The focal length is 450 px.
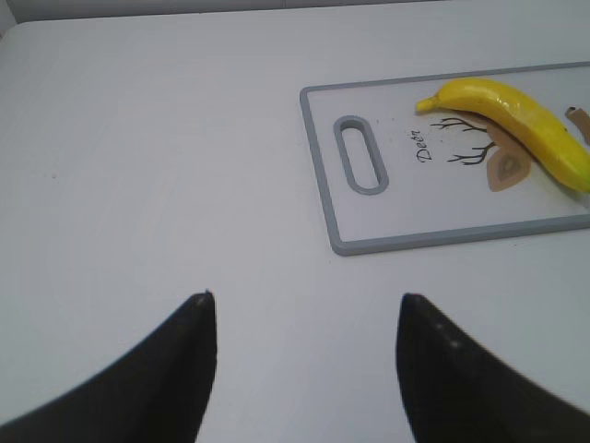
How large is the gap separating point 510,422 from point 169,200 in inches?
15.82

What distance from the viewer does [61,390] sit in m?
0.326

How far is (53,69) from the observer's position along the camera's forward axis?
56.8cm

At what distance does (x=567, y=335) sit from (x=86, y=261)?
39.5 centimetres

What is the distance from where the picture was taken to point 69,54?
58.8cm

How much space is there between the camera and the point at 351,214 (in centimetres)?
41.6

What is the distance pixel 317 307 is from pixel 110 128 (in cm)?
30.8

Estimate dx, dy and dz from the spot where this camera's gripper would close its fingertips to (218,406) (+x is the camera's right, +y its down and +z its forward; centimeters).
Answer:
(-5.8, 10.6, 19.9)

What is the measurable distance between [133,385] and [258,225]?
340 millimetres

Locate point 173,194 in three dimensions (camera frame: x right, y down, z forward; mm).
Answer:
(-120, -13, 440)

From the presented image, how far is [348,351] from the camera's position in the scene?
34.2 centimetres

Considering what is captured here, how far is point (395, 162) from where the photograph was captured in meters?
0.455

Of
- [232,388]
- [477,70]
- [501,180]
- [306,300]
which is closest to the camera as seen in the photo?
[232,388]

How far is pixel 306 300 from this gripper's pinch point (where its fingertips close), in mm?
253

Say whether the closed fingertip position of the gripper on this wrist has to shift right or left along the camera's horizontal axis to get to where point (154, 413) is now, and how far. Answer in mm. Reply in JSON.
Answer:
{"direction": "left", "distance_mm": 26}

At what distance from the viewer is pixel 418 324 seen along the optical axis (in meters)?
0.099

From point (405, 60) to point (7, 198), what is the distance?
0.468m

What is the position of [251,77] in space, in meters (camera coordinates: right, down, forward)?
(-0.057, -0.159, 0.553)

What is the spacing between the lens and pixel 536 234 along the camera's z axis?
40.9 cm

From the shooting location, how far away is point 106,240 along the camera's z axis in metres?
0.407

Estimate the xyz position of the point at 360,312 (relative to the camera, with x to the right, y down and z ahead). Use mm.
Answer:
(51, 83, 362)

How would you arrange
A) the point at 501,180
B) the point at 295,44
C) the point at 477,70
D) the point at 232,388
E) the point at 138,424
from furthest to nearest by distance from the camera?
the point at 295,44 → the point at 477,70 → the point at 501,180 → the point at 232,388 → the point at 138,424

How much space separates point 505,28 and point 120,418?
0.681 meters

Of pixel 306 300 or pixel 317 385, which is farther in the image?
pixel 306 300

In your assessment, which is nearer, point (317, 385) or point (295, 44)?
point (317, 385)

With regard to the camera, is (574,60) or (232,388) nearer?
(232,388)

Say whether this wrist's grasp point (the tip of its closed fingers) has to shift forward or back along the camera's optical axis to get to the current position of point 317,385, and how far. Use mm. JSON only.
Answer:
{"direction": "forward", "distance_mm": 207}
